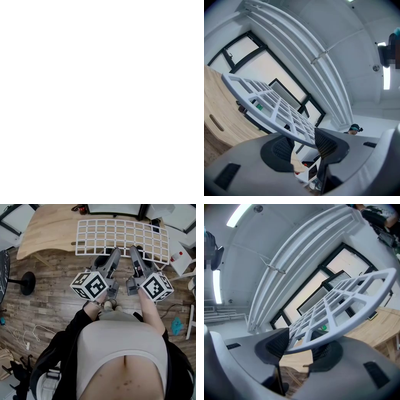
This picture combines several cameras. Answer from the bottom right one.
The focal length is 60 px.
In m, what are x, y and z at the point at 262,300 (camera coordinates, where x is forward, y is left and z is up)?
(1.205, 0.950, 0.028)

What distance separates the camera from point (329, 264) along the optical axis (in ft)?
3.516

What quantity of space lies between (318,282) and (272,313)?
5.277 feet

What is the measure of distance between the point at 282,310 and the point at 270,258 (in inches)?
69.30

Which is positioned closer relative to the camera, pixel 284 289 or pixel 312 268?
pixel 312 268

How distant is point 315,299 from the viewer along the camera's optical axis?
0.698 meters

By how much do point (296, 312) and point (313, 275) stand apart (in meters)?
1.028

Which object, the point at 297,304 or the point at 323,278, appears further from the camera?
the point at 297,304

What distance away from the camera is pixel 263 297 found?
3.855ft

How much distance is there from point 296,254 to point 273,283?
0.724 meters

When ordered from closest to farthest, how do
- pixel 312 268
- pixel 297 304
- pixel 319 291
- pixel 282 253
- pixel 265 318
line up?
pixel 319 291 → pixel 282 253 → pixel 312 268 → pixel 297 304 → pixel 265 318

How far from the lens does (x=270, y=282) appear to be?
3.298 ft

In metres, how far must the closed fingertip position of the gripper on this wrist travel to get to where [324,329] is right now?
0.684

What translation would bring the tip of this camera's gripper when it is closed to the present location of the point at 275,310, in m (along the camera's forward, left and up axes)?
(1.497, 0.792, -0.212)

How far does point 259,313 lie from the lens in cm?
148.9

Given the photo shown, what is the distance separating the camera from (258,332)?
1905 mm

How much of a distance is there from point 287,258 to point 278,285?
629mm

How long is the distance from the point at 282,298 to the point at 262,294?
487mm

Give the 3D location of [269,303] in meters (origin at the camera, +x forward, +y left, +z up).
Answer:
(1.502, 0.924, -0.042)

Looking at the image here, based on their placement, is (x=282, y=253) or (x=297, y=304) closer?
(x=282, y=253)

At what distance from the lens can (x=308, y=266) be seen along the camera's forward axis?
101.4 centimetres

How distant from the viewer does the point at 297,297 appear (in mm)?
1517

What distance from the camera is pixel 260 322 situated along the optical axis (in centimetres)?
199.0

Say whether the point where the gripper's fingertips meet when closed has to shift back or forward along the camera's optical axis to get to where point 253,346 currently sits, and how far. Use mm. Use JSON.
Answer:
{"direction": "back", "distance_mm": 69}

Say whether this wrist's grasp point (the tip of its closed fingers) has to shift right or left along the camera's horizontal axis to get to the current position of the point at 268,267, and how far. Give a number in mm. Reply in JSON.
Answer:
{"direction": "left", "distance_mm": 497}

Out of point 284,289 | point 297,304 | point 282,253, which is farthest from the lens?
point 297,304

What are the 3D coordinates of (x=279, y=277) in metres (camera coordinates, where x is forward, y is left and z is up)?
(1.028, 0.439, 0.488)
